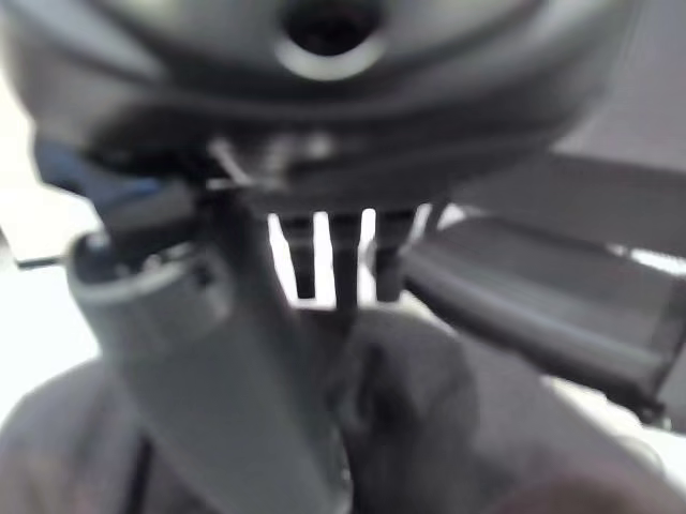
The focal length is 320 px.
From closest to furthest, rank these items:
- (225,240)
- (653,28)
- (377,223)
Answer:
(225,240) < (377,223) < (653,28)

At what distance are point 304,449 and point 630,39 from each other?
443 millimetres

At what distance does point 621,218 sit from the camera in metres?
0.39

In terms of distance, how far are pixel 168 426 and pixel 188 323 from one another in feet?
0.10

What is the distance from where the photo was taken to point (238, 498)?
9.1 centimetres

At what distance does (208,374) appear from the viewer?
0.227 ft

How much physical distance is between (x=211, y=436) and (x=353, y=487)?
0.267 feet

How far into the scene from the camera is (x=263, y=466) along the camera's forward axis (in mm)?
88

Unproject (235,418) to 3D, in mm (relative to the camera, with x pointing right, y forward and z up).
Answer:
(-25, 77, -36)

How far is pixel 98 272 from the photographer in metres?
0.06

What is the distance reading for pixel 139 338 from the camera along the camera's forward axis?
63 mm

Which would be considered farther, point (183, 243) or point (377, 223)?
point (377, 223)

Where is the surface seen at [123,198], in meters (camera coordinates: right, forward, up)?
(-0.039, 0.058, 0.012)

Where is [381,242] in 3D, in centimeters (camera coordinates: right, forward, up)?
(1.3, 11.1, 0.9)

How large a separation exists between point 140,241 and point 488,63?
65 mm

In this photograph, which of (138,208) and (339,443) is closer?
(138,208)

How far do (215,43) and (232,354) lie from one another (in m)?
0.06

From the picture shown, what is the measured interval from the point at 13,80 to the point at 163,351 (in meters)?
0.05

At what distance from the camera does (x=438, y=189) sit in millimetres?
72

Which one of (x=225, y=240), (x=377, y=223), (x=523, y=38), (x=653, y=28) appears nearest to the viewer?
(x=523, y=38)

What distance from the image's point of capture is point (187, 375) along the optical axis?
0.07m

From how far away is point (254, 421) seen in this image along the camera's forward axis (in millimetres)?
79
